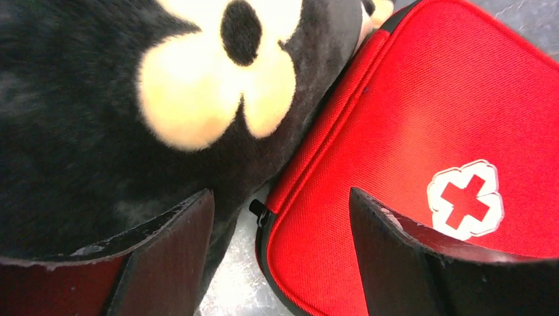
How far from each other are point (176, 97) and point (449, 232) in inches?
7.83

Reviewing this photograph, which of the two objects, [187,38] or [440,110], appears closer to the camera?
[187,38]

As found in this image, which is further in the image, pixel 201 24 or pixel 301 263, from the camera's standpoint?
pixel 301 263

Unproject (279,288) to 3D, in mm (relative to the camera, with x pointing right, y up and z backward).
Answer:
(-3, -88, -193)

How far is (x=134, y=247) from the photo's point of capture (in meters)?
0.075

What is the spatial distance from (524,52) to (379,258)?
8.09 inches

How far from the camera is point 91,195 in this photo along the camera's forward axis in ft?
0.329

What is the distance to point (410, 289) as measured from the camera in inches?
3.01

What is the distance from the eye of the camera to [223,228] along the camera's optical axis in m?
0.175

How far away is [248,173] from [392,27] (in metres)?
0.150

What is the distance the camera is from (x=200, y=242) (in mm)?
123

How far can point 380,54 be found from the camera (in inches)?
7.99

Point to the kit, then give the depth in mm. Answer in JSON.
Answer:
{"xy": [422, 118], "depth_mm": 198}

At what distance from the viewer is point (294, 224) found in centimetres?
19.6

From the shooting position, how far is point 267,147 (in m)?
0.162

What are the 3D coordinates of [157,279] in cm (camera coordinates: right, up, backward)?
(-3.7, -3.5, -8.2)

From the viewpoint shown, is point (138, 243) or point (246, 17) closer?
point (138, 243)

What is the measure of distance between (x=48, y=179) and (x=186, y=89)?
54 mm
